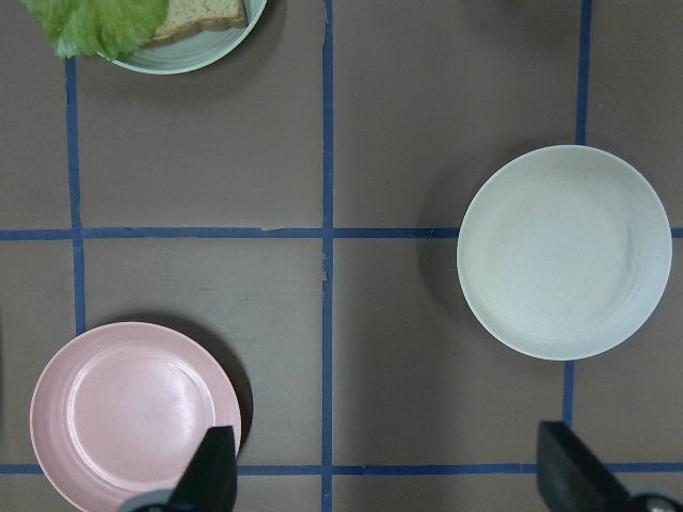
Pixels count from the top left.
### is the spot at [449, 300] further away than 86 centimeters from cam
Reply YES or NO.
NO

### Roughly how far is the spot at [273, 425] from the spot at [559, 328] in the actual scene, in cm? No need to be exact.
approx. 30 centimeters

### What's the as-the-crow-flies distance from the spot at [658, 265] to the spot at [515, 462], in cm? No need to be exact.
approx. 24 centimeters

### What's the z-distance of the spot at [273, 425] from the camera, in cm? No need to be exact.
approx. 50 centimeters

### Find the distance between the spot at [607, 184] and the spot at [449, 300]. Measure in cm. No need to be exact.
approx. 18 centimeters

